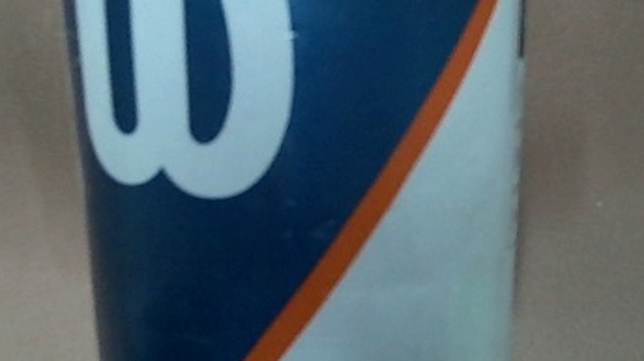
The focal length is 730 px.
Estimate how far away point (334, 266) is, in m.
0.092
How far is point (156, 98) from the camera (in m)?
0.090
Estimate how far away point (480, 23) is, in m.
0.091
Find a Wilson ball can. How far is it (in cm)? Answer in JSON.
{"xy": [294, 163], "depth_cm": 8.8}
